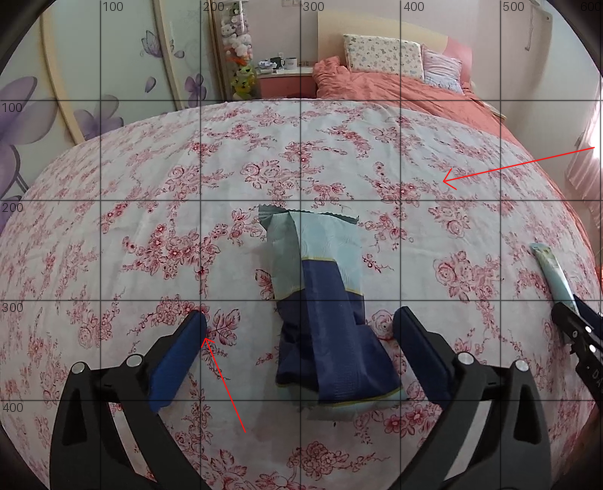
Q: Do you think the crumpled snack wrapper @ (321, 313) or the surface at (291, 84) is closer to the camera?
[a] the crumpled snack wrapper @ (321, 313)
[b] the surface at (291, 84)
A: a
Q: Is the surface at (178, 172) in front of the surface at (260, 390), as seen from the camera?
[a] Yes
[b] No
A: b
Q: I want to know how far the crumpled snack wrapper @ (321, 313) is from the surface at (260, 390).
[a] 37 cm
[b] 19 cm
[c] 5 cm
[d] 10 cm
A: c
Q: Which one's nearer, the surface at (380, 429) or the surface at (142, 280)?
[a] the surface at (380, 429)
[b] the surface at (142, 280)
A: a
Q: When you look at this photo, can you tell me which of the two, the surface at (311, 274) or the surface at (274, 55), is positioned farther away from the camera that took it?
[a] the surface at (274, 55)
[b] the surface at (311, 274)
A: a
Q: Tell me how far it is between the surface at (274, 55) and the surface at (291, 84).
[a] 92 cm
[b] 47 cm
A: b
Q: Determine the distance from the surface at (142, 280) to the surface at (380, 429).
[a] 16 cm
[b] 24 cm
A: a
